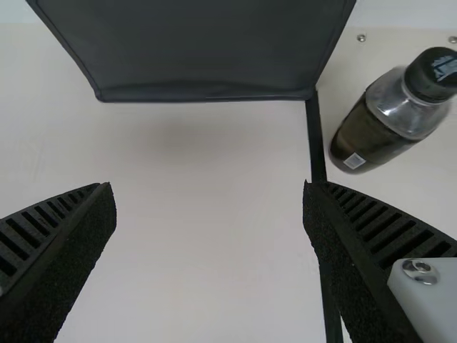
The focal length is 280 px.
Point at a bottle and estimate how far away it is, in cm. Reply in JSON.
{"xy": [375, 131], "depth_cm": 25.5}
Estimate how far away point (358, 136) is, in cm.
28.0
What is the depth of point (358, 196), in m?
0.098
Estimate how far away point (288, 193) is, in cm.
34.1
